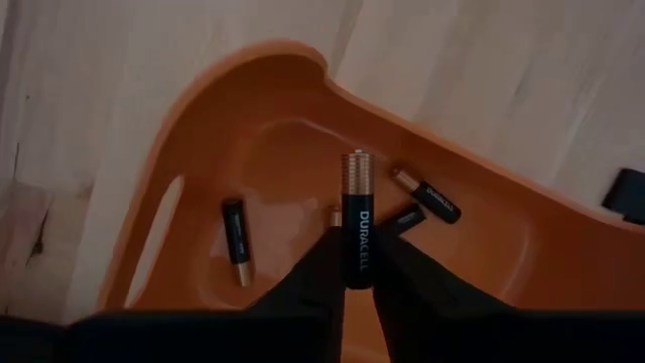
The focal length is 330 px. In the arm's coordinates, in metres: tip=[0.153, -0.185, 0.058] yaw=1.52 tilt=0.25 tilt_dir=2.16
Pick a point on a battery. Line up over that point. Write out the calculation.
Battery: at (357, 217)
Spot straight below the gripper: (322, 199)
Offset right in the image ~ -0.005 m, ignoring height (the point only appears right of the landing spot because of the viewpoint)
Offset up in the image ~ 0.015 m, ignoring height (the point only appears below the landing spot because of the viewpoint)
Image right, in the arm's axes = (cos(yaw), sin(yaw)) = (cos(1.52), sin(1.52)) = (0.051, 0.999)
Image up, in the arm's axes = (-sin(yaw), cos(yaw)) = (-0.999, 0.051)
Move = offset right * image right + offset up * image up = -0.005 * (0.051, 0.999) + 0.015 * (-0.999, 0.051) = (-0.015, -0.004) m
Goal = tip + move = (0.153, -0.185) + (-0.015, -0.004) = (0.138, -0.189) m
Distance to move = sqrt((-0.015)**2 + (-0.004)**2) = 0.016 m
Already lined up (within 0.02 m)? 0.016 < 0.02, so yes
